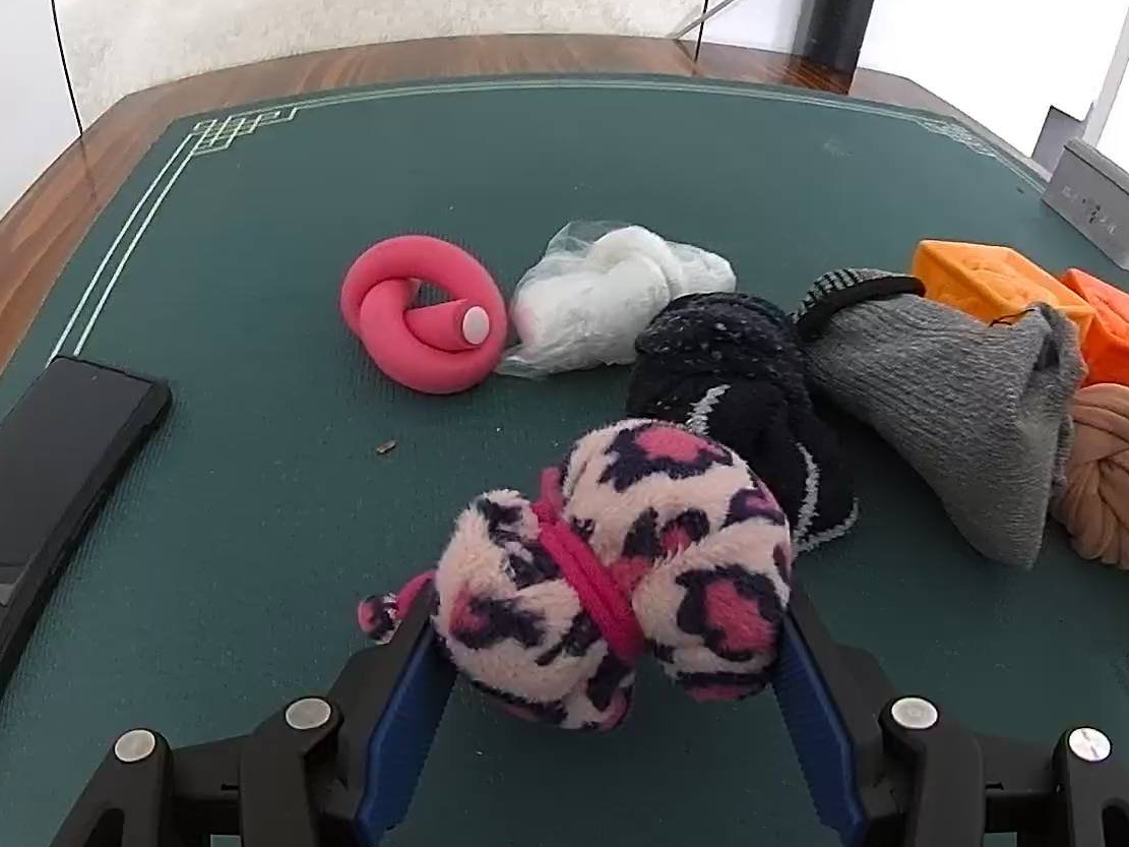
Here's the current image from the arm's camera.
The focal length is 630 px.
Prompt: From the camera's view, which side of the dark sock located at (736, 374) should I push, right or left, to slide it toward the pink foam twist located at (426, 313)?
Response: right

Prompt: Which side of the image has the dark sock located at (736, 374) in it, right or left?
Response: right

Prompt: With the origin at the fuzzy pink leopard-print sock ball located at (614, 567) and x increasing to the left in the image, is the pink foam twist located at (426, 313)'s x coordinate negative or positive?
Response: positive

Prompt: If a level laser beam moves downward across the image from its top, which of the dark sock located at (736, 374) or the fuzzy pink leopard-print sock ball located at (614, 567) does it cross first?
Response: the dark sock

